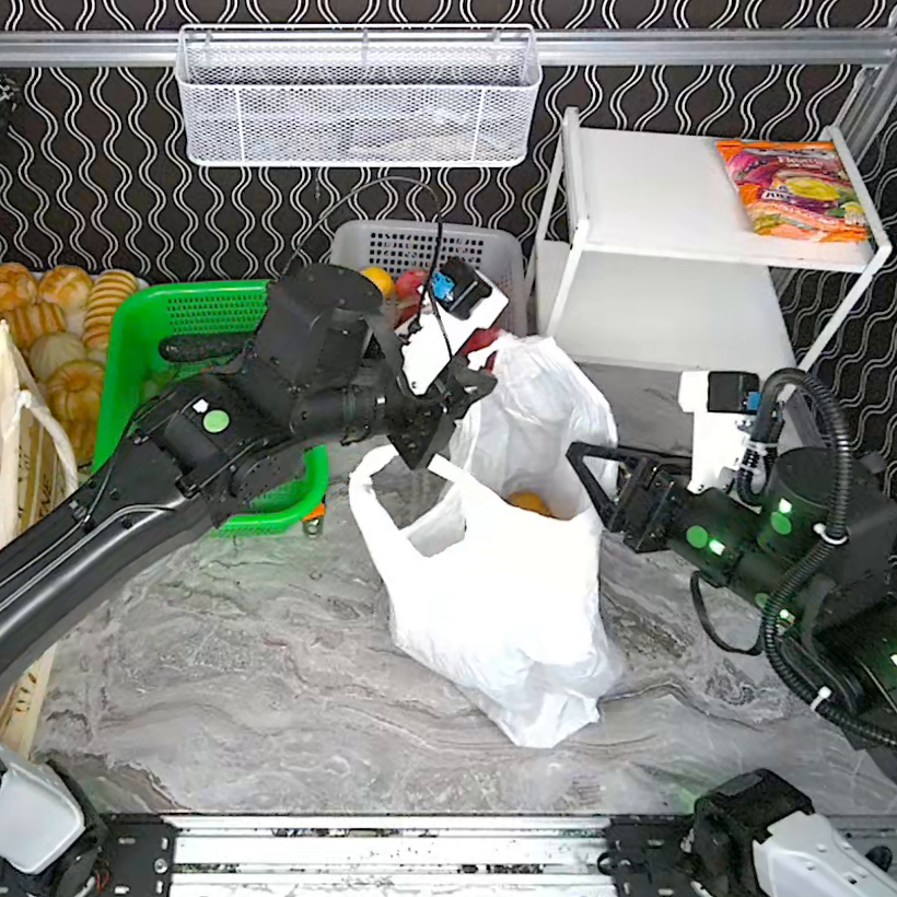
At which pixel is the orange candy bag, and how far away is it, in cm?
(789, 190), 81.2 cm
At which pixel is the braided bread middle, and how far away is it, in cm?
(60, 316), 116.4 cm
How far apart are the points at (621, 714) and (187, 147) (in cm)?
78.1
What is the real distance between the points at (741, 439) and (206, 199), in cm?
78.6
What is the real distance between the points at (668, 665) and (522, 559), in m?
0.339
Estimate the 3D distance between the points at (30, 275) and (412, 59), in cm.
63.4
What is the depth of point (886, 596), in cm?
52.6
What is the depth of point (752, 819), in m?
0.652
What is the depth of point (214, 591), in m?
0.932
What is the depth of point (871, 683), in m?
0.472
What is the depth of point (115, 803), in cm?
79.6
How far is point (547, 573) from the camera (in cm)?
66.1
